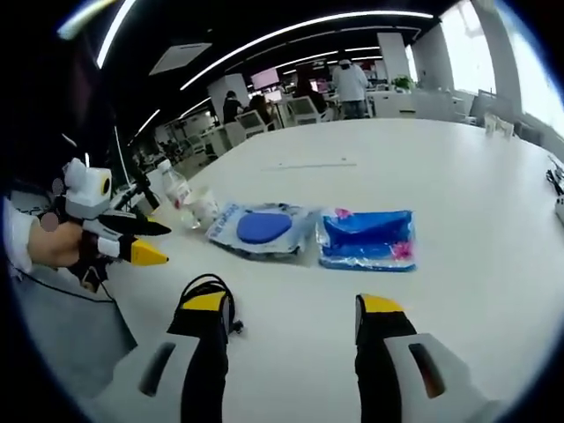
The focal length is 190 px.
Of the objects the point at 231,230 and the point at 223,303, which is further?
the point at 231,230

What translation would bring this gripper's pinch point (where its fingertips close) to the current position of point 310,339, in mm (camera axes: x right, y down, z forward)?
(10, 76, 37)

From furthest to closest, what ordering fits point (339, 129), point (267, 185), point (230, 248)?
point (339, 129) > point (267, 185) > point (230, 248)

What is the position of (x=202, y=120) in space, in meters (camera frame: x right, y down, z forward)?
(-2.752, -2.973, 4.809)

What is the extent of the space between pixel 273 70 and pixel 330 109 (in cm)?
139.3

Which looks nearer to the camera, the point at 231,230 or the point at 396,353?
the point at 396,353

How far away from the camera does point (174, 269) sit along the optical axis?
0.312 meters

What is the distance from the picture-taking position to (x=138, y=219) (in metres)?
0.233

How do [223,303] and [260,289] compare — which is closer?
[223,303]

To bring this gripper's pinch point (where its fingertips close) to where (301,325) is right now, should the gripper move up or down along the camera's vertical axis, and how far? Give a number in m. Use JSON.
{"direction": "down", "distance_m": 0.067}

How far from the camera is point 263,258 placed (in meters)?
0.279

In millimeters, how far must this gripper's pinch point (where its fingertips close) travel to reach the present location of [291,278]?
114

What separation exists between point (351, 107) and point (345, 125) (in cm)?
197.3

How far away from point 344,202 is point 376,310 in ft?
0.882

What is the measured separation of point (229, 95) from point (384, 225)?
386.9 centimetres

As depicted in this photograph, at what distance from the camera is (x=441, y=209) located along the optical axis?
243 millimetres

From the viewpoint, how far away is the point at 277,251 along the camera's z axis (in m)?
0.260

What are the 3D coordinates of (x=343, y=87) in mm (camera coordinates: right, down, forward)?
(737, -1779, 2076)

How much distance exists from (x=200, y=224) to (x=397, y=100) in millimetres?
3080

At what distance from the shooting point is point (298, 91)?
2.349 metres

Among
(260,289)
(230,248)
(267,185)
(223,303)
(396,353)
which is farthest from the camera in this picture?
(267,185)

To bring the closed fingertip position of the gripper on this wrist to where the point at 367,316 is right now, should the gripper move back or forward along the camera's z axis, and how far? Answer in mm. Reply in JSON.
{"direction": "back", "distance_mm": 49}

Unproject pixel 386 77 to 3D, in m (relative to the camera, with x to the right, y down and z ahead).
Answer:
(2.624, -3.755, 3.543)

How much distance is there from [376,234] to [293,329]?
157 millimetres

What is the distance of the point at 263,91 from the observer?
301.0 centimetres

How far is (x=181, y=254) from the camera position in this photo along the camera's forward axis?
347 millimetres

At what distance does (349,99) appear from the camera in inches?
84.75
